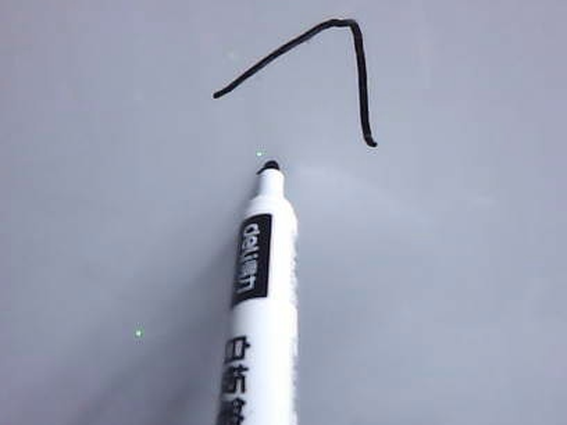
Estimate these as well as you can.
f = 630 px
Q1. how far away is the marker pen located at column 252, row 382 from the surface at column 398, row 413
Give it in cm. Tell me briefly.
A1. That's roughly 8.6 cm.

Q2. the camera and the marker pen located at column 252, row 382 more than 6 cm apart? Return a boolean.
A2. true

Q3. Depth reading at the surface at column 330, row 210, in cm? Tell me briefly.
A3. I'd say 17.9 cm.

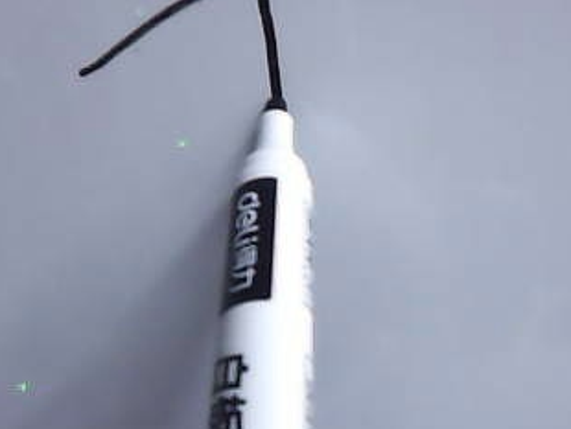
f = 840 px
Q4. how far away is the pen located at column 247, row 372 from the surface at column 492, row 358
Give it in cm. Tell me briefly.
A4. That's roughly 7.3 cm.

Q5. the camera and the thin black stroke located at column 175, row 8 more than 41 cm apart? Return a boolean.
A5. false

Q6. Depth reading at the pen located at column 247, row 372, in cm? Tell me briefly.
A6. I'd say 12.4 cm.

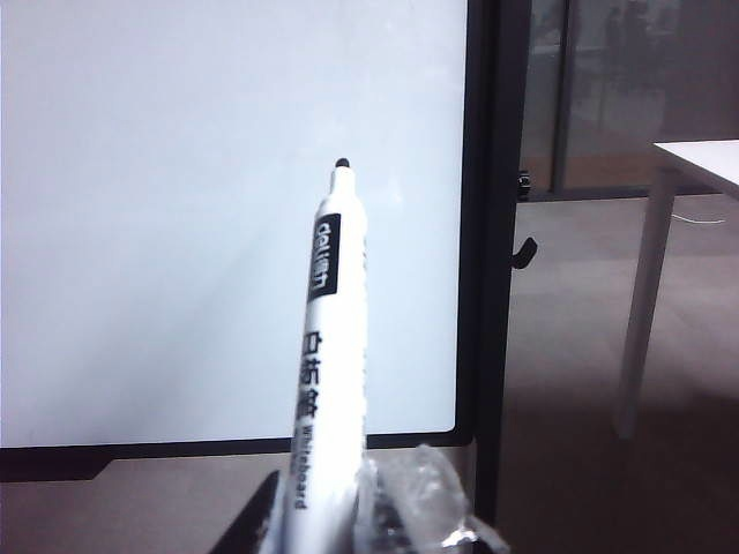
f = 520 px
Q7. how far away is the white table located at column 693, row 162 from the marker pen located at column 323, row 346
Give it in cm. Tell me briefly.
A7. That's roughly 106.1 cm.

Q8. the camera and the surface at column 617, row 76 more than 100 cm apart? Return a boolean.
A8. true

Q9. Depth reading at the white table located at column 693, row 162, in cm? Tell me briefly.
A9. I'd say 96.6 cm.

